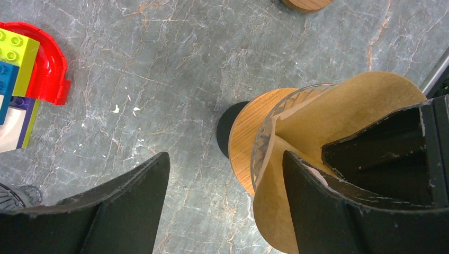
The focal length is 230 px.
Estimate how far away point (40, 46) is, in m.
0.258
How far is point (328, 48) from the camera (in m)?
0.345
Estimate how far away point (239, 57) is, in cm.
32.3
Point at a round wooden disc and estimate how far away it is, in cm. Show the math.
Pixel: (253, 114)
Endpoints: (236, 176), (271, 90)
Apparent size = √((271 − 236)² + (176 − 90)²) = 93 px
True size ≈ 7.5 cm
Depth = focal length × true size / apparent size = 230 × 7.5 / 93 = 18.5 cm
